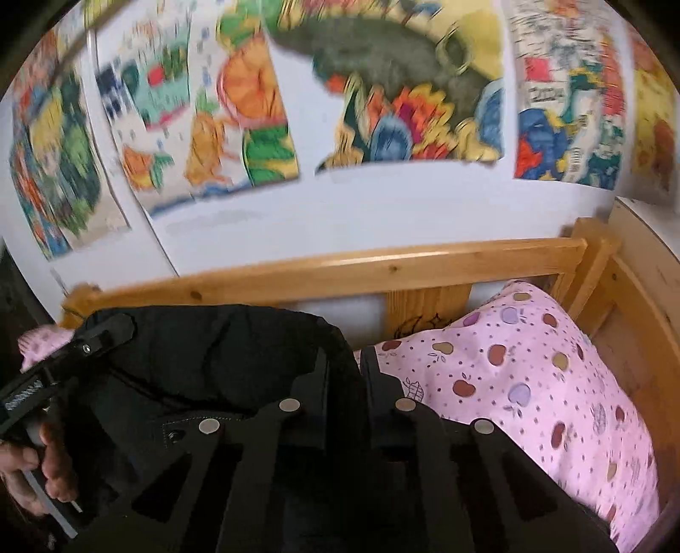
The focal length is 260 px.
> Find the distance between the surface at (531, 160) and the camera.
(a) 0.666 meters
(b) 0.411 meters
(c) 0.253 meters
c
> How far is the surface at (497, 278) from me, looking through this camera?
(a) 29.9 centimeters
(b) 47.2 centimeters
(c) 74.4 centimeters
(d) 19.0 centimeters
a
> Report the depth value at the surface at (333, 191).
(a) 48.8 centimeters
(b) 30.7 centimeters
b
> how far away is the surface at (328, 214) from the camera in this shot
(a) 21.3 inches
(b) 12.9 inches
b
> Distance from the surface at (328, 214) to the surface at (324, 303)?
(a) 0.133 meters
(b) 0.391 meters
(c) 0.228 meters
a
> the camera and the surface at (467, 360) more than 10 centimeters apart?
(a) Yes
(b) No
a
